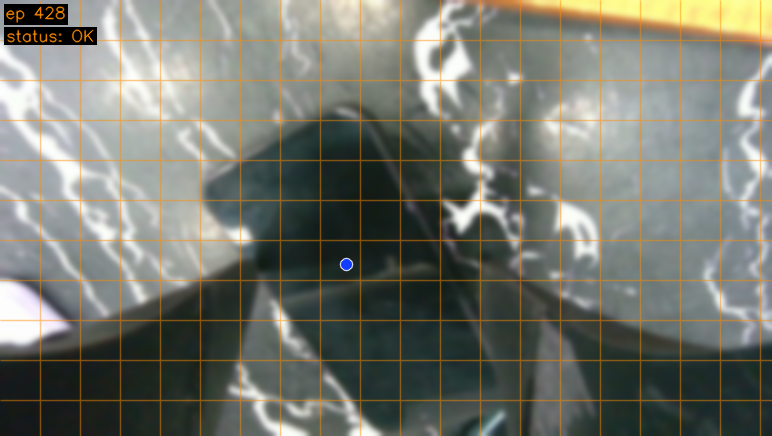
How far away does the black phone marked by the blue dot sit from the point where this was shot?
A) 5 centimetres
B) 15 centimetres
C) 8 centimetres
B
